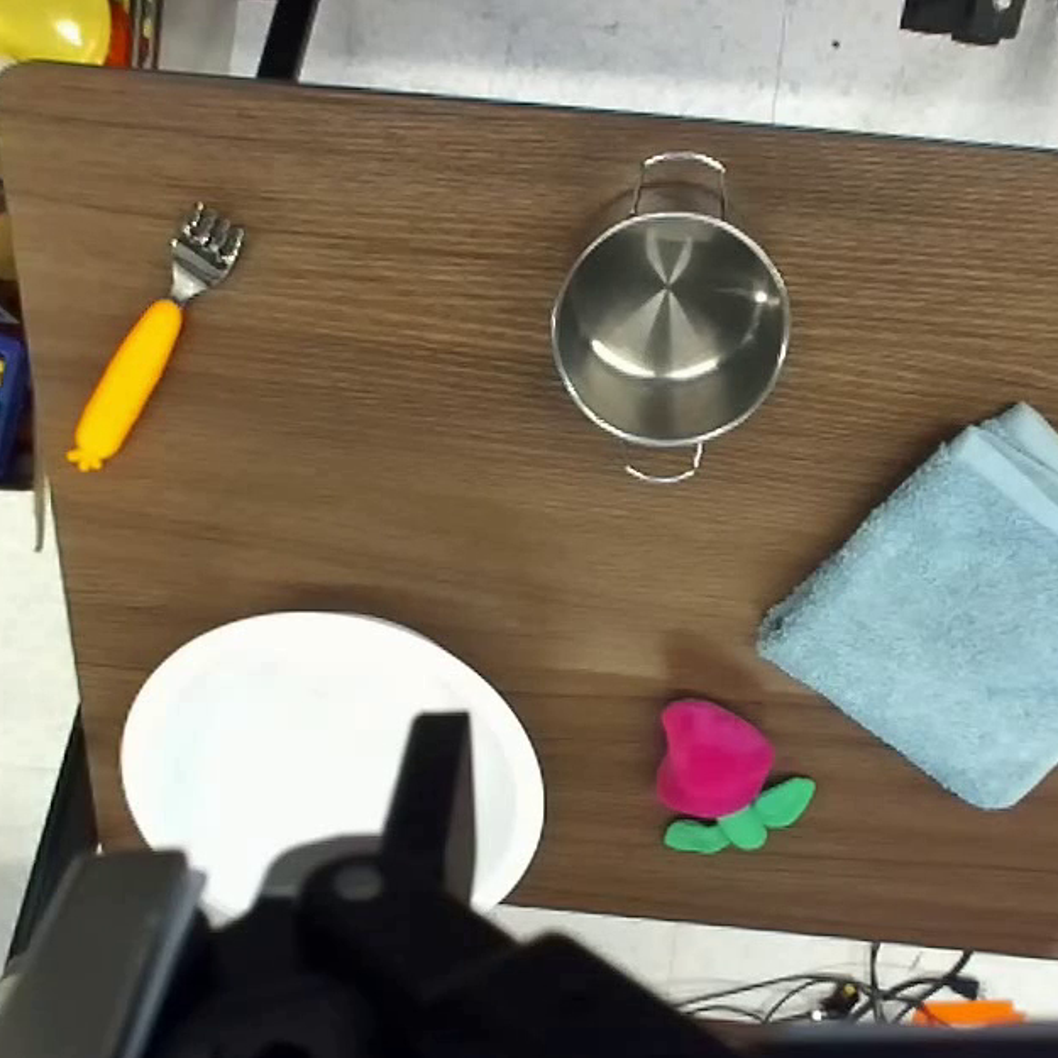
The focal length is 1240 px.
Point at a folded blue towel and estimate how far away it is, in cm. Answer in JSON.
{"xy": [1006, 610], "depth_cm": 57.8}
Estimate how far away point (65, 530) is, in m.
0.629
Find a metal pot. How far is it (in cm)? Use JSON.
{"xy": [671, 327], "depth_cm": 54.7}
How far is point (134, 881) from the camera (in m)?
0.113
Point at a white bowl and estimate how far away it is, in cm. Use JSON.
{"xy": [276, 725], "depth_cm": 66.1}
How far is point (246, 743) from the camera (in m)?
0.661
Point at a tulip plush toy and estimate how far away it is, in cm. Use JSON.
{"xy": [716, 760], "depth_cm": 64.9}
